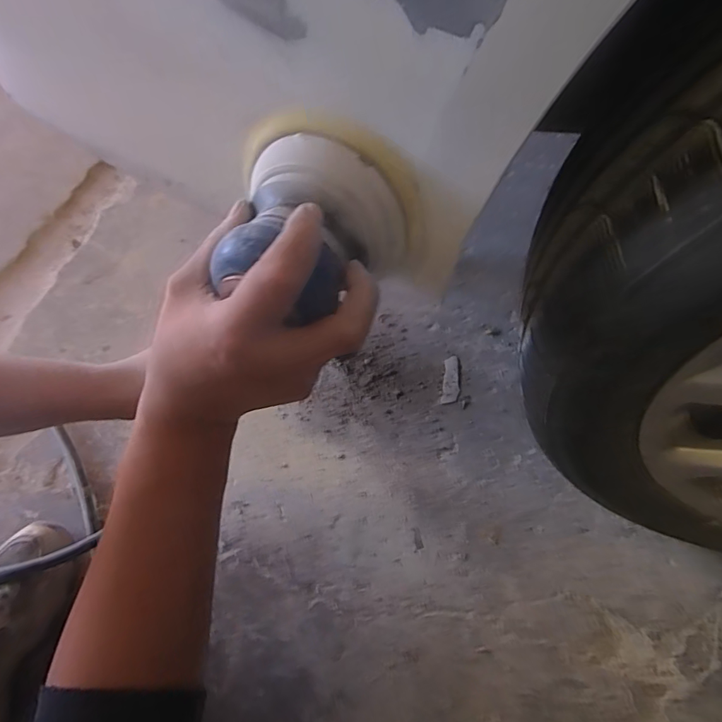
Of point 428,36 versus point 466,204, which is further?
point 466,204

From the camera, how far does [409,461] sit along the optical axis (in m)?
0.631

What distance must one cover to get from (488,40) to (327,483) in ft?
1.757

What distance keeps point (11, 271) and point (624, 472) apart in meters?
1.084

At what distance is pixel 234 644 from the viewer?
0.525 meters

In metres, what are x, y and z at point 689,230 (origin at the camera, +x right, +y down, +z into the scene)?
(0.165, -0.065, 0.230)

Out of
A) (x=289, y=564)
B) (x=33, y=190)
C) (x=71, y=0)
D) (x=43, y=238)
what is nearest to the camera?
(x=71, y=0)

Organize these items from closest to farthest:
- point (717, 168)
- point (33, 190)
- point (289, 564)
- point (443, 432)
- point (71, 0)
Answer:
point (717, 168) < point (71, 0) < point (289, 564) < point (443, 432) < point (33, 190)

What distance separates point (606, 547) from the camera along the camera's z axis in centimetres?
55.6

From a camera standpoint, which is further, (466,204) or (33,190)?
(33,190)

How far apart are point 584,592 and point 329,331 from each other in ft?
1.646

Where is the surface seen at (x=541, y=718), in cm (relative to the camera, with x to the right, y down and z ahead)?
(18.7, 37.0, 47.3)

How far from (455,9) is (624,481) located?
42.4 centimetres

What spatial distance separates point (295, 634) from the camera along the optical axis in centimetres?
52.7

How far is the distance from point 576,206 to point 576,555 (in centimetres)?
43.4

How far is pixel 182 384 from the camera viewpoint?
24.5 centimetres

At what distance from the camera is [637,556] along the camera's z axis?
21.58 inches

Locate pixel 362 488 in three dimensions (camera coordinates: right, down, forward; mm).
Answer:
(2, 170, 613)

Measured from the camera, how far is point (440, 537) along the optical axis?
1.883ft

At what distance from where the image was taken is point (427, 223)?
265 millimetres

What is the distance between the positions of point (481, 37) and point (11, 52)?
0.377 meters

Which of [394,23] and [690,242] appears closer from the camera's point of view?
[394,23]

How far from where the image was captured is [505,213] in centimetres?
87.9
